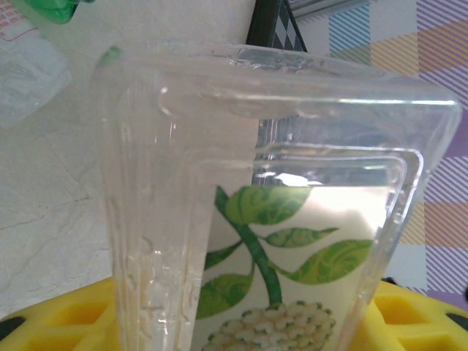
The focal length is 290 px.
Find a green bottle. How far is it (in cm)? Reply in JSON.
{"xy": [59, 11], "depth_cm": 18.9}
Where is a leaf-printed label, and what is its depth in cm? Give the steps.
Location: (335, 261)
Edges: (286, 276), (368, 252)
Span in the image = √((368 - 286)² + (276 - 252)²) = 85 px
Actual span ≈ 1.9 cm
Depth = focal length × actual span / span in the image = 290 × 1.9 / 85 = 6.5 cm
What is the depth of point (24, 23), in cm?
14.7
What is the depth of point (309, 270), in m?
0.061
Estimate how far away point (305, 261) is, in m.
0.061
